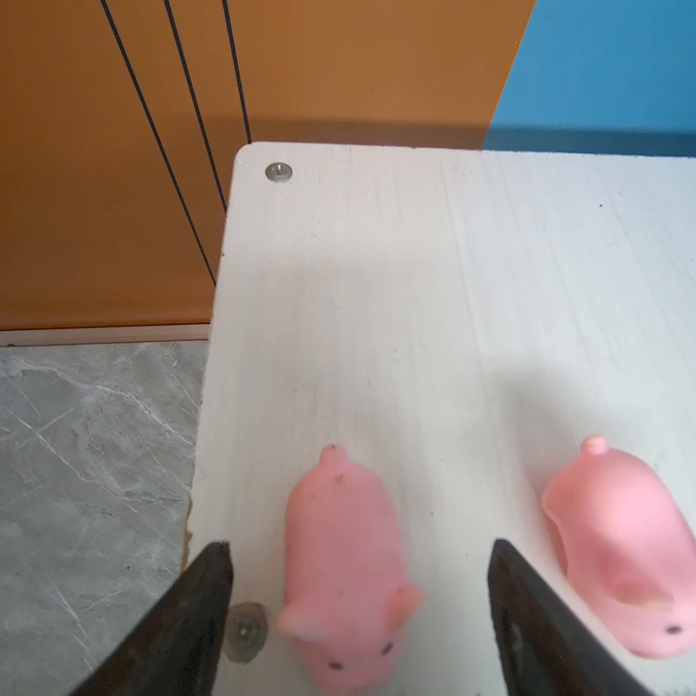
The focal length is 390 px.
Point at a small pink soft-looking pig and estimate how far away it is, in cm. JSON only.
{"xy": [355, 600], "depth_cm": 8.3}
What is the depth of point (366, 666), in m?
0.083
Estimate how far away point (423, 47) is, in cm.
27.5
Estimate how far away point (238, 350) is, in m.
0.135
